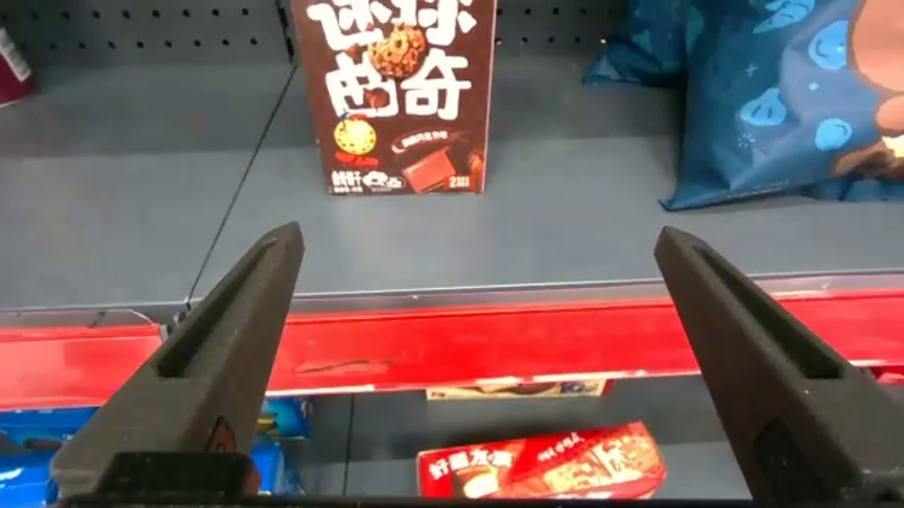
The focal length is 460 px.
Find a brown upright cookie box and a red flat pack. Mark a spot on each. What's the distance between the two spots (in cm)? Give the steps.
Brown upright cookie box: pixel (396, 85), depth ≈ 22.1 cm
Red flat pack: pixel (537, 459), depth ≈ 46.4 cm
Difference in the image plane ≈ 31.1 cm
Depth difference = 46.4 − 22.1 = 24.3 cm
Total distance = √(difference in the image plane² + depth difference²) = √(31.1² + 24.3²) = 39.5 cm
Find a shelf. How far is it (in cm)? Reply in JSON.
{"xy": [466, 346], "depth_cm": 21.0}
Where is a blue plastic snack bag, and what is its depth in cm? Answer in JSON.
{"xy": [791, 98], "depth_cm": 22.0}
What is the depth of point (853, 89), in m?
0.213
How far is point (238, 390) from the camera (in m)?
0.084
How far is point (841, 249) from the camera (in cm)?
22.6
